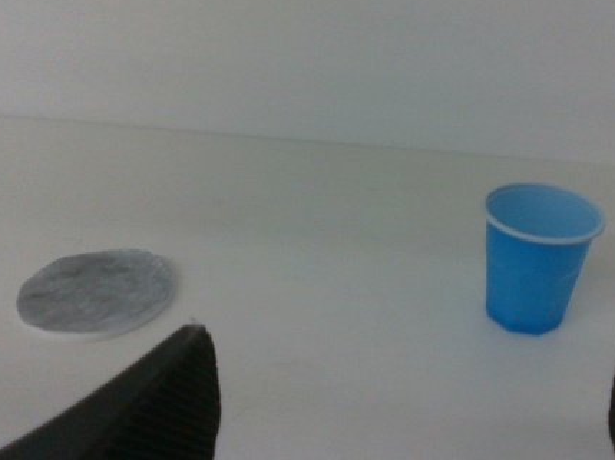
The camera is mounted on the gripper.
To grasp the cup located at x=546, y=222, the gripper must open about 2 inches.
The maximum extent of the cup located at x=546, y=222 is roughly 4 inches.
